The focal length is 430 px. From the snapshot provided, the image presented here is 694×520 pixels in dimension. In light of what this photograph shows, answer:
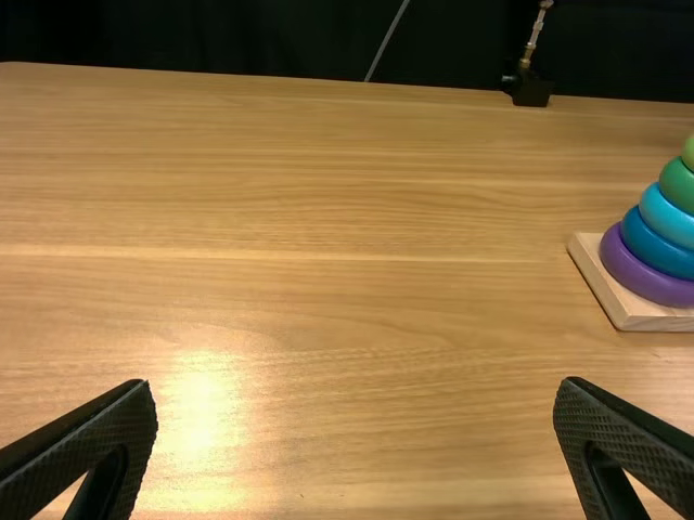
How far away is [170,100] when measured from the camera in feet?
1.602

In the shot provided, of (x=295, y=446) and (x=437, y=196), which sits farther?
(x=437, y=196)

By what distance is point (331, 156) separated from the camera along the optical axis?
0.423 m

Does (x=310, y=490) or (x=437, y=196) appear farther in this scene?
(x=437, y=196)

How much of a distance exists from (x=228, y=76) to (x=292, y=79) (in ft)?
0.274

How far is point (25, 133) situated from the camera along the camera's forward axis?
0.409 m

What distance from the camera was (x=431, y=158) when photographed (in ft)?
1.425

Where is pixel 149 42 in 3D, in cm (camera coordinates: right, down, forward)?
(-26.5, -28.3, 55.1)

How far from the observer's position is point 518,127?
0.510 metres

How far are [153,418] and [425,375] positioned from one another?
18.7 centimetres

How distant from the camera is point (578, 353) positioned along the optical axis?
0.869ft

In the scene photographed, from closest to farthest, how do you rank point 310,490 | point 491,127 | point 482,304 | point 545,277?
point 310,490 < point 482,304 < point 545,277 < point 491,127

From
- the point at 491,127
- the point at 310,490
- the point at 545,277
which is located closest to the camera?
the point at 310,490

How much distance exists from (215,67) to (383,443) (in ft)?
1.780

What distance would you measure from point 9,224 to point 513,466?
0.373m

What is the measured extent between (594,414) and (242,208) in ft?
1.033

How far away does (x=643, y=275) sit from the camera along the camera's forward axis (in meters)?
0.270

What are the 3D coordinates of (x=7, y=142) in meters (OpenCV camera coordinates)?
(-0.323, -0.109, 0.395)

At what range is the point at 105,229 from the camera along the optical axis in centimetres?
31.8

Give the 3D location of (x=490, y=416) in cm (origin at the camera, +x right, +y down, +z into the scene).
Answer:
(7.6, 8.6, 22.9)

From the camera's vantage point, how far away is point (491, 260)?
325 mm

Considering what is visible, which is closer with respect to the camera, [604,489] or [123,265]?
[604,489]

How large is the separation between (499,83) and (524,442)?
53.0 cm
